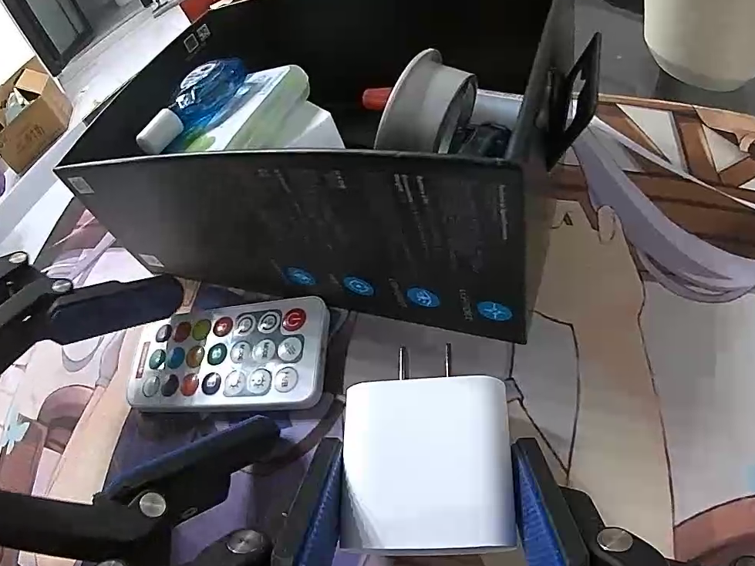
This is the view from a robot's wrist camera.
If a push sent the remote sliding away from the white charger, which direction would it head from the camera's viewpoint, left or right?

left

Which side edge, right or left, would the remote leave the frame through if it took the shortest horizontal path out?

left

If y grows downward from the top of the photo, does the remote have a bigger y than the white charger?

no

